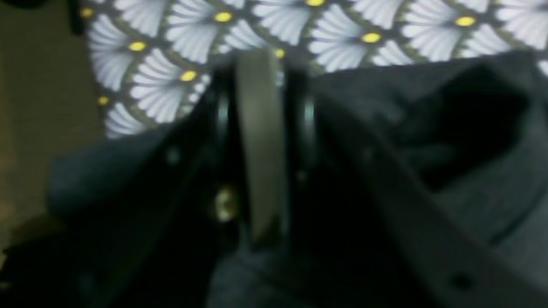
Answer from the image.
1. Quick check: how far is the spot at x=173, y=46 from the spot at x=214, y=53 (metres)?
0.017
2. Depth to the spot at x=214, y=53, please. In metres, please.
0.194
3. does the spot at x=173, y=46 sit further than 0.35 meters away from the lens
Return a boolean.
false
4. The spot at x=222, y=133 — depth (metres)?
0.095
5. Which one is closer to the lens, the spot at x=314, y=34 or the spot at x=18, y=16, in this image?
spot at x=314, y=34
